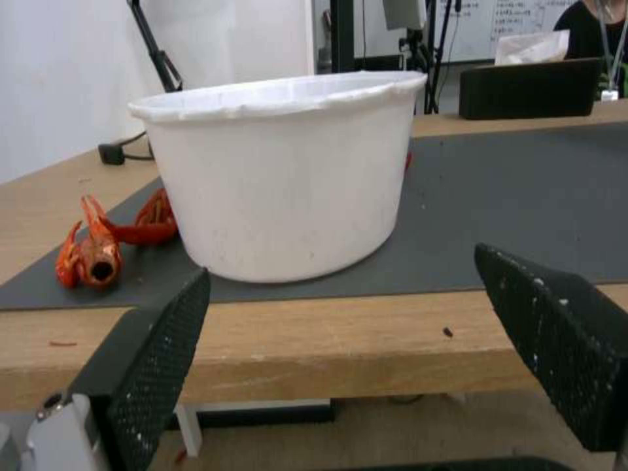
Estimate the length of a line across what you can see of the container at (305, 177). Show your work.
Physical size ≈ 16.2 cm
Endpoints: (167, 193), (403, 167)
Size in the image = √((403 - 167)² + (193 - 167)²) = 237 px
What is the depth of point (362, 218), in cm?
20.9
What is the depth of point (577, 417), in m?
0.073
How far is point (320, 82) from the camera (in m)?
0.349
